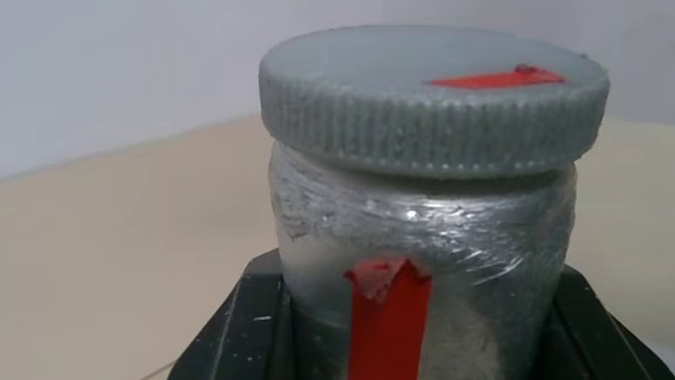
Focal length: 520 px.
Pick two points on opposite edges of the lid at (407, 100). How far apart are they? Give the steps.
Real span ≈ 4.1 cm
Endpoints: (260, 91), (603, 112)
Span in the image = √((603 - 260)² + (112 - 91)²) = 344 px
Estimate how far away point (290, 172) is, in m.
0.07
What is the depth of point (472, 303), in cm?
6.2
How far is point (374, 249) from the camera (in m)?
0.06
